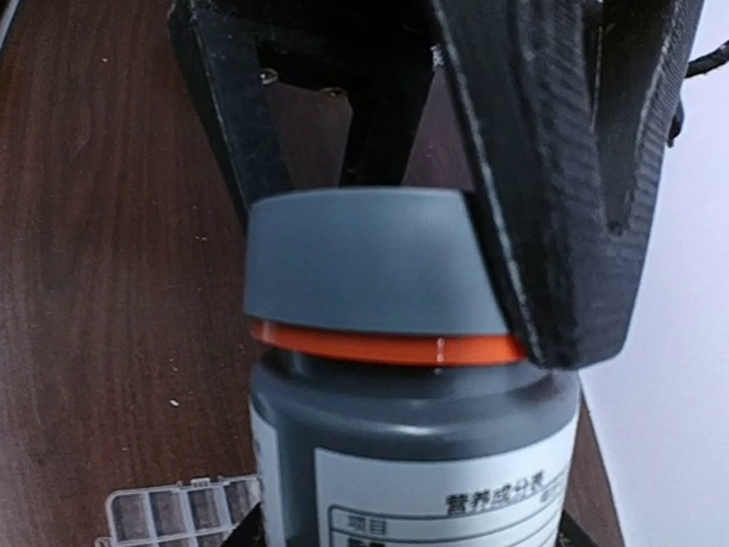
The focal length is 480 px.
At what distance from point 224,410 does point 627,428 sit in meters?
0.560

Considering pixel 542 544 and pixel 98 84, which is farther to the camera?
pixel 98 84

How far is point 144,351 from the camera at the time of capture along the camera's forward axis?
30.0 cm

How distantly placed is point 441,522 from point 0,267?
324 mm

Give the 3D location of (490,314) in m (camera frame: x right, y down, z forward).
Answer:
(0.014, 0.005, 0.052)

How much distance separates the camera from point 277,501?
6.3cm

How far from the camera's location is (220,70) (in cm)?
8.2

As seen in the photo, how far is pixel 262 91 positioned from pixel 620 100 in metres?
0.064

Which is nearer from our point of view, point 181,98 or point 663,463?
point 181,98

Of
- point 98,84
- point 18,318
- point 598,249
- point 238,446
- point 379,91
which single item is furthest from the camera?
point 98,84

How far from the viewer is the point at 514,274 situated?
47 mm

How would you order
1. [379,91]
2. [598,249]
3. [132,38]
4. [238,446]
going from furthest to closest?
1. [132,38]
2. [238,446]
3. [379,91]
4. [598,249]

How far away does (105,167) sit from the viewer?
33.2 cm

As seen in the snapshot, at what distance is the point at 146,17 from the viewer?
41.4 cm

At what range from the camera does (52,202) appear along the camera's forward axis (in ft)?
0.966

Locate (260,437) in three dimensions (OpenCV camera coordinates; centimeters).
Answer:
(-1.5, 2.4, 6.5)

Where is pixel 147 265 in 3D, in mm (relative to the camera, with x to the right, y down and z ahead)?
(-160, -6, 326)

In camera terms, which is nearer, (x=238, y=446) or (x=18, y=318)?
(x=18, y=318)

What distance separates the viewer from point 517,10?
1.42 inches

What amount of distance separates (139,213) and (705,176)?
26.18 inches

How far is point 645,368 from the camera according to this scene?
575 millimetres

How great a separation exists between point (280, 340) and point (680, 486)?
69.9 centimetres

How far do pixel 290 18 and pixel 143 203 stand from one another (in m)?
0.296
